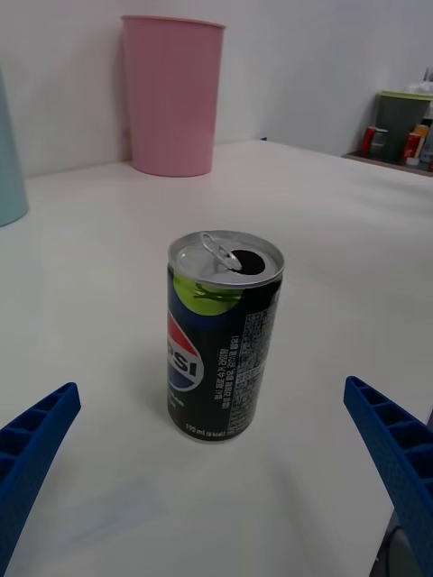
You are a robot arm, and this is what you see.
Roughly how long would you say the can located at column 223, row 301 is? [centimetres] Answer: Around 11.1 cm.
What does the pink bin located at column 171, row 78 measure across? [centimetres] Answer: Around 14.4 cm.
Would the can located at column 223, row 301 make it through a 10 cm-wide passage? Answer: Yes.
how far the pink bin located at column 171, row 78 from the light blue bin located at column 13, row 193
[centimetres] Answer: Around 29.8 cm.
